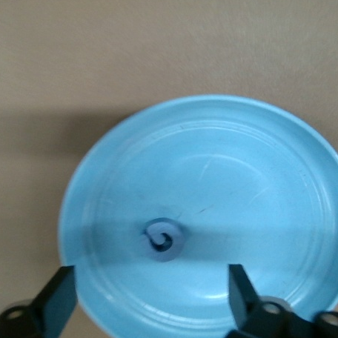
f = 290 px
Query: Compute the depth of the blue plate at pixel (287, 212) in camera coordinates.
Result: It's roughly 20.2 cm from the lens.
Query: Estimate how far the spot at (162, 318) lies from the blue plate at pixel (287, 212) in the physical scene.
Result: About 12.6 cm.
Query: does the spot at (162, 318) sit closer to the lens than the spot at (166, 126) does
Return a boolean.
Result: False
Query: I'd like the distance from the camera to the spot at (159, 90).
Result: It's roughly 18.8 cm from the lens.
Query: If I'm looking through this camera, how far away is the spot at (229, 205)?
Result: Close to 20.3 cm.
